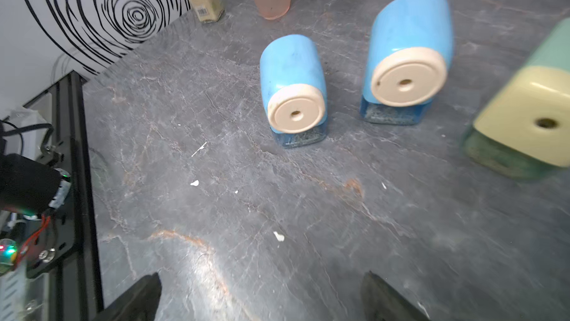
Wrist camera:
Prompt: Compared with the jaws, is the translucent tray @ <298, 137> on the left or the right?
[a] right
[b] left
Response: [a]

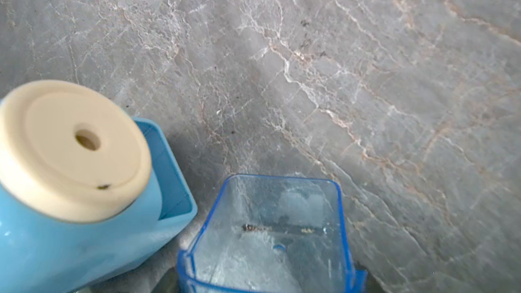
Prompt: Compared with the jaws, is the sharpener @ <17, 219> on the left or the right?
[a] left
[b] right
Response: [a]

